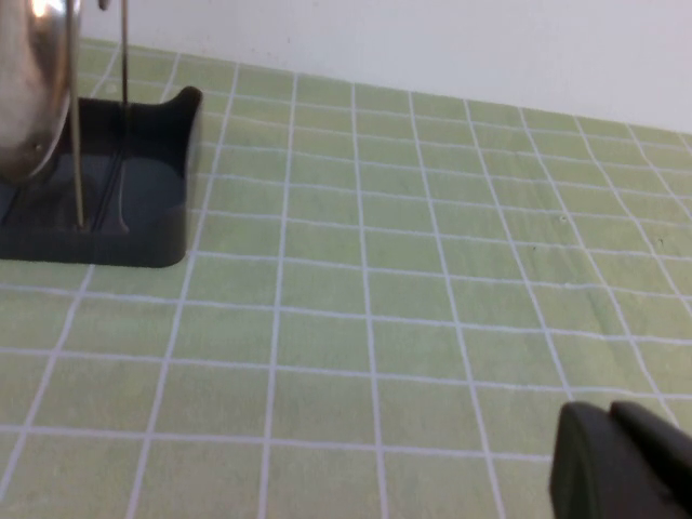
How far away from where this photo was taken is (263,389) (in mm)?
303

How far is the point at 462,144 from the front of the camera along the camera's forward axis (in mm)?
509

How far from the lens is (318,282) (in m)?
0.363

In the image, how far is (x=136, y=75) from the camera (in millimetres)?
512

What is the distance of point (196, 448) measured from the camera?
27.5 cm

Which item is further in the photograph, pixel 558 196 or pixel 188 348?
pixel 558 196

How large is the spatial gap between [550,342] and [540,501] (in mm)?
99

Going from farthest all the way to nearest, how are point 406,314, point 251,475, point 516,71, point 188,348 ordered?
point 516,71, point 406,314, point 188,348, point 251,475

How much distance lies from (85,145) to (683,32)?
0.470 metres

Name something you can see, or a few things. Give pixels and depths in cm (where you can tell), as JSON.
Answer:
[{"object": "tray wall", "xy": [163, 162], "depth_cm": 42.8}, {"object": "wire", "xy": [76, 120]}, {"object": "lid", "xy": [38, 76], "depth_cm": 36.9}]

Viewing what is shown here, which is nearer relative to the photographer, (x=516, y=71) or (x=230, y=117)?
(x=230, y=117)

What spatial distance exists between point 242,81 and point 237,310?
26.1cm

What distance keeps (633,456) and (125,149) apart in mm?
399

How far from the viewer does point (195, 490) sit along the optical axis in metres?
0.262

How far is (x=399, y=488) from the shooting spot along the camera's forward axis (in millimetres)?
276

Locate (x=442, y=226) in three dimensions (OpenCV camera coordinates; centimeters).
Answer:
(6.4, -3.0, 42.2)

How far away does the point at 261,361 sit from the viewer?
315mm

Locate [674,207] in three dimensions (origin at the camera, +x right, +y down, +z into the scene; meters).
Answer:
(0.241, -0.049, 0.483)
